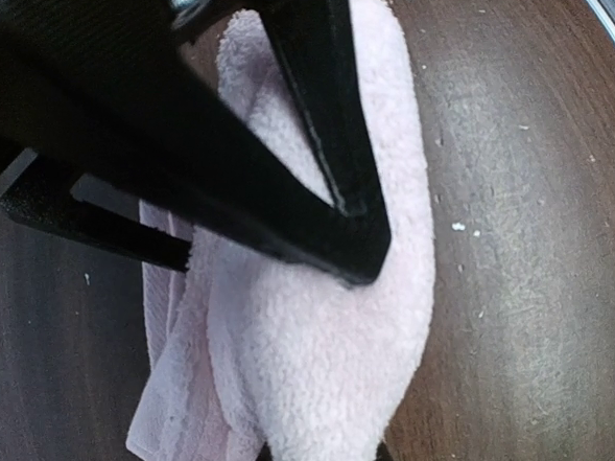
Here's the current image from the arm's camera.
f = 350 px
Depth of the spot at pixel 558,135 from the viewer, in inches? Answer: 4.5 in.
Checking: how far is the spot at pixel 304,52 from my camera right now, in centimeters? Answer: 6.2 cm.
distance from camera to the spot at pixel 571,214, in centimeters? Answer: 10.9 cm.
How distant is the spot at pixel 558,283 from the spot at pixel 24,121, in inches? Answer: 5.8 in.
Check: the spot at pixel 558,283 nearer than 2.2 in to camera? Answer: No.
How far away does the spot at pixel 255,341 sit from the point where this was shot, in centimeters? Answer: 6.5 cm.
